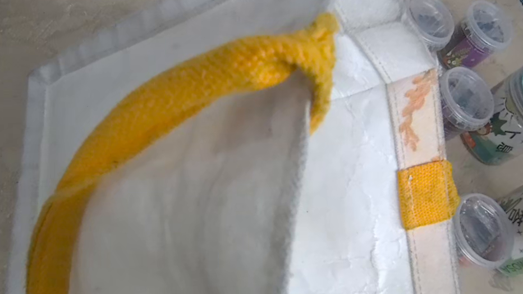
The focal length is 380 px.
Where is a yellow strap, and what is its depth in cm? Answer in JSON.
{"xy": [427, 185], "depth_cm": 25.2}
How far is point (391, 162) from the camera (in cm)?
25.6
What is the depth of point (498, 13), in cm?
48.8
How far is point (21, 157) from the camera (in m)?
0.311
